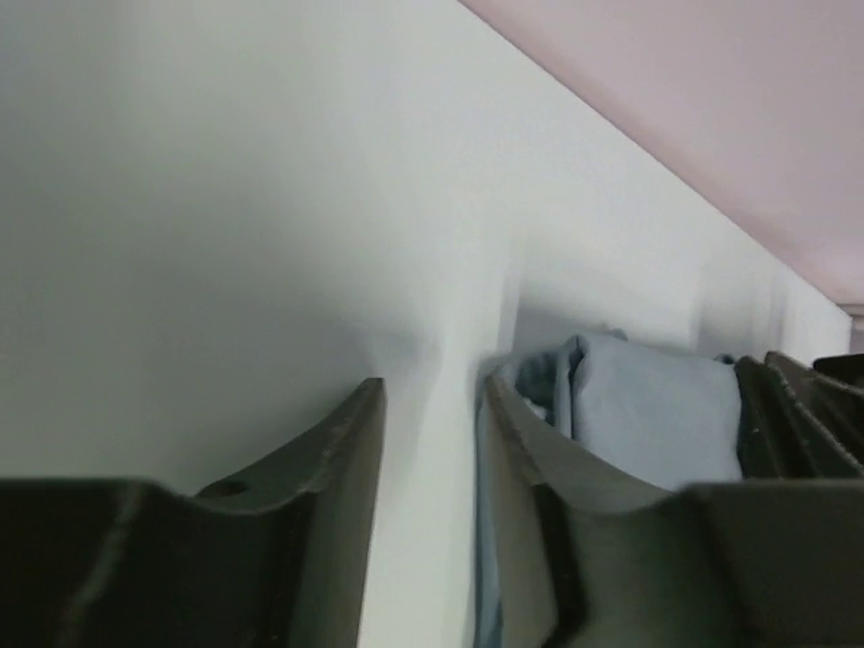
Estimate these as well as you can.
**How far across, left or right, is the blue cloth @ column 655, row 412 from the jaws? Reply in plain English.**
Taken left-right from the claw, the blue cloth is located 0.101 meters to the right.

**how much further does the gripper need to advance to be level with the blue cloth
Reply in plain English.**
The along-axis distance from the fingertips to the blue cloth works out to 0.040 meters.

